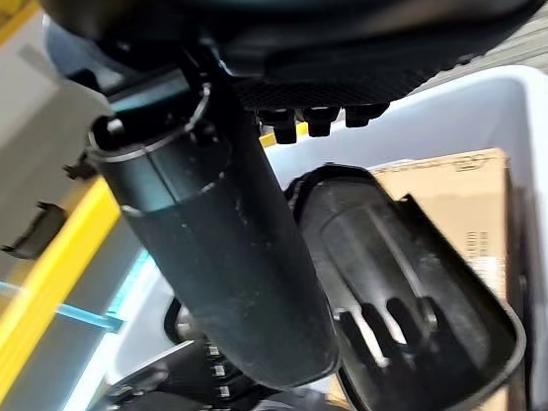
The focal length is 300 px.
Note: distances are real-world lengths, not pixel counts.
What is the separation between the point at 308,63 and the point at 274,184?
1.13 inches

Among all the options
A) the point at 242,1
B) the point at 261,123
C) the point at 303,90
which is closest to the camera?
the point at 242,1

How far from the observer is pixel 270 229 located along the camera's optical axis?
7.1 centimetres

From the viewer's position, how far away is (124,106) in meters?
0.06

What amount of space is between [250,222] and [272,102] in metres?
0.03

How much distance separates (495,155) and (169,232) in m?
0.30

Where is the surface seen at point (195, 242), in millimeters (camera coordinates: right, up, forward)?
(-17, -8, 65)

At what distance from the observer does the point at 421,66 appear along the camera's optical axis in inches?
2.23

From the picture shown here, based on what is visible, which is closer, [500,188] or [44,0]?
[44,0]

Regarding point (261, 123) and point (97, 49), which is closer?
point (97, 49)

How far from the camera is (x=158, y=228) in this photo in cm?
6.3

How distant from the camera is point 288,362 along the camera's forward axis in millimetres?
88

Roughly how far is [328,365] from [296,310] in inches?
1.17

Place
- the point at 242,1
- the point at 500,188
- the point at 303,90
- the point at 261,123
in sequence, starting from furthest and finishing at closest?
1. the point at 500,188
2. the point at 261,123
3. the point at 303,90
4. the point at 242,1

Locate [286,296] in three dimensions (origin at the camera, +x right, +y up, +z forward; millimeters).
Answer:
(3, -24, 79)

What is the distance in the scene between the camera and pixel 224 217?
6.4 centimetres

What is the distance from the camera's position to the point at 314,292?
88 mm

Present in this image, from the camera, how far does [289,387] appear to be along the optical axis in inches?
3.77

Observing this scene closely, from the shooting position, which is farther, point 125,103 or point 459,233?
point 459,233

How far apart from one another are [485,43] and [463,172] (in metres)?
0.27

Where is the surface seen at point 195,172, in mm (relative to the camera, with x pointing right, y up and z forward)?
(-15, 6, 58)

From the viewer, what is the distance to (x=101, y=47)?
0.05 metres

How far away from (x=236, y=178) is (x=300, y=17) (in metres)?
0.03
